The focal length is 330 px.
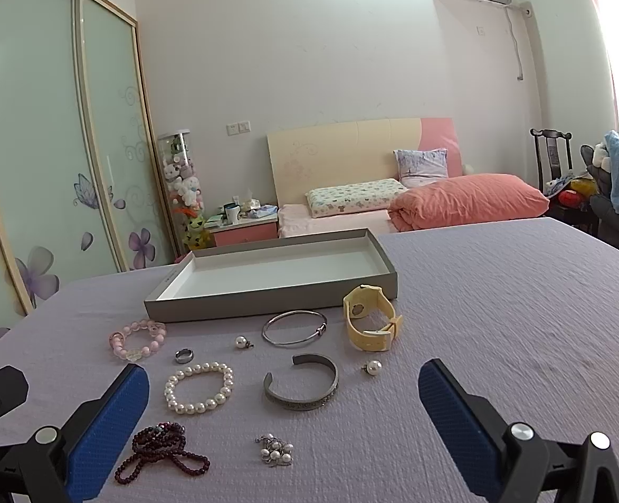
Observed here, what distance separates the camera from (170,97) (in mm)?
2149

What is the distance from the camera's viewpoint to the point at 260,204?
2447 mm

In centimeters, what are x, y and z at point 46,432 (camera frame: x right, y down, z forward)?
(-6.6, 4.5, 5.3)

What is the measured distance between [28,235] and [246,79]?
6.082ft

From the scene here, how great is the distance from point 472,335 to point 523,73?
3251mm

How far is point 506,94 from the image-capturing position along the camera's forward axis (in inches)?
90.71

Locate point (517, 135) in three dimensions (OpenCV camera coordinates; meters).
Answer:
(1.942, -1.087, 2.425)

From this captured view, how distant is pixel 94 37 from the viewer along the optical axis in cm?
135.4

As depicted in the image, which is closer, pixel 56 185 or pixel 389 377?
pixel 389 377

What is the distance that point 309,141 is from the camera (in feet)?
7.523

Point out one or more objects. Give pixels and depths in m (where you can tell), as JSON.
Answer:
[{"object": "yellow watch", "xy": [371, 324]}, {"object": "pink bead bracelet", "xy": [137, 341]}, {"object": "bed", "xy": [417, 198], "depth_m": 1.333}, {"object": "thin silver bangle", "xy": [294, 328]}, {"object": "white pearl bracelet", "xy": [198, 386]}, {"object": "silver ring", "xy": [183, 354]}]

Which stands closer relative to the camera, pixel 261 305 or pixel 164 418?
pixel 164 418

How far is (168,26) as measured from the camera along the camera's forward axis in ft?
6.416

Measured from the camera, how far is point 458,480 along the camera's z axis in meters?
0.151

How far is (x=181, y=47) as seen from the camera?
2.029 metres

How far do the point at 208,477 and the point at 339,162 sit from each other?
2.330 meters

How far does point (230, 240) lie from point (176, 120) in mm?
1053

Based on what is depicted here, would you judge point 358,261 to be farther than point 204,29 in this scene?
No
